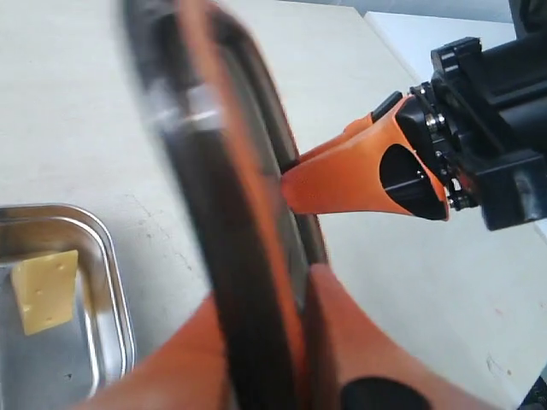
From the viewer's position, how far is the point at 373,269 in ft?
1.665

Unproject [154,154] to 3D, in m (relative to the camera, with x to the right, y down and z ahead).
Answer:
(-0.126, -0.034, 0.449)

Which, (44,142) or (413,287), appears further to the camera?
(413,287)

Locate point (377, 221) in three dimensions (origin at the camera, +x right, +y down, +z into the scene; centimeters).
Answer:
(14.0, 4.7, 56.0)

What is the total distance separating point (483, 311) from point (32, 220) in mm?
538

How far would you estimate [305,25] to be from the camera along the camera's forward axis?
76.9 centimetres

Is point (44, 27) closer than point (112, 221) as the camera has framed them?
No

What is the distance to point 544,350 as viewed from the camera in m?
0.577

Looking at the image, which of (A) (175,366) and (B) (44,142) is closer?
(A) (175,366)

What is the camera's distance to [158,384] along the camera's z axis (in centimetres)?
6.4

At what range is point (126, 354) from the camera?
0.916 ft

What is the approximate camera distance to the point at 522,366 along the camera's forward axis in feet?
1.767

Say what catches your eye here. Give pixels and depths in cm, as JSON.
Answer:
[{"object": "yellow holed cheese wedge", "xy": [42, 291], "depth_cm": 29.1}]

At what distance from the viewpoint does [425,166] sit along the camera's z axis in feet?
0.619

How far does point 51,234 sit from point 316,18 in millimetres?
650

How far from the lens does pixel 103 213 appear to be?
1.268 feet

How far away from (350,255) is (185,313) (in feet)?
0.715

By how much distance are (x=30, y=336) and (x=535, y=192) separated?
0.328 m
